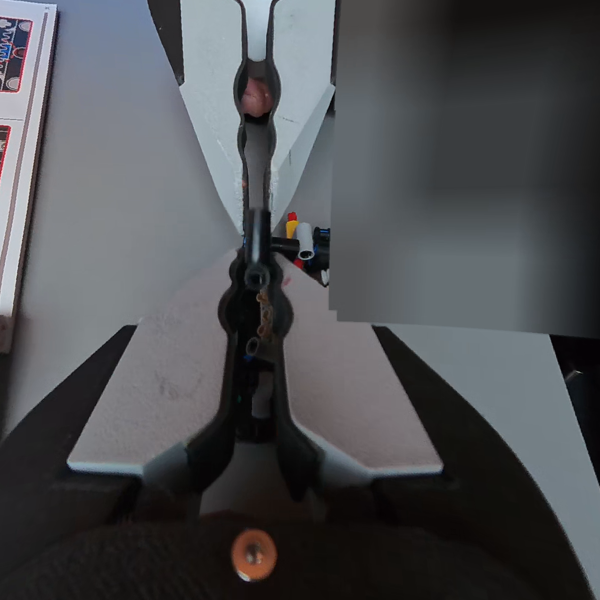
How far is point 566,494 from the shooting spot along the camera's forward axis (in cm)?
19.1

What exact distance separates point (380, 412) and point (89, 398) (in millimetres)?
58

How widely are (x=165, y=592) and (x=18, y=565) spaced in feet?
0.073

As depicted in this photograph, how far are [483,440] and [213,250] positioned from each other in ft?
0.516

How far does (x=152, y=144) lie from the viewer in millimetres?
221

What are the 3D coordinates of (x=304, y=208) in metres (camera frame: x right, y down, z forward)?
(0.001, -0.057, 0.231)

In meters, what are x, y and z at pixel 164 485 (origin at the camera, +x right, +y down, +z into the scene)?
(-0.024, 0.032, 0.064)

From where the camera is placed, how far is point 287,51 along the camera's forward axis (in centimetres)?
14.9

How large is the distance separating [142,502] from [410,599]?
3.9 centimetres

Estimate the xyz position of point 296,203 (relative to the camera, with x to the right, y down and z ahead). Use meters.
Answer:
(-0.004, -0.060, 0.231)

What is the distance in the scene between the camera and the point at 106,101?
228mm

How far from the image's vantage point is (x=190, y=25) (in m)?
0.144

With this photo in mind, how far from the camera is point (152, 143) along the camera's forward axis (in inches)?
8.74

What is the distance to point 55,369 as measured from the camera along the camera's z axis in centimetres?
14.8

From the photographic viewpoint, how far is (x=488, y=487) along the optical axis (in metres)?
0.066

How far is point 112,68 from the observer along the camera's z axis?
245 millimetres

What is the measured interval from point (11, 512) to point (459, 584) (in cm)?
6.4
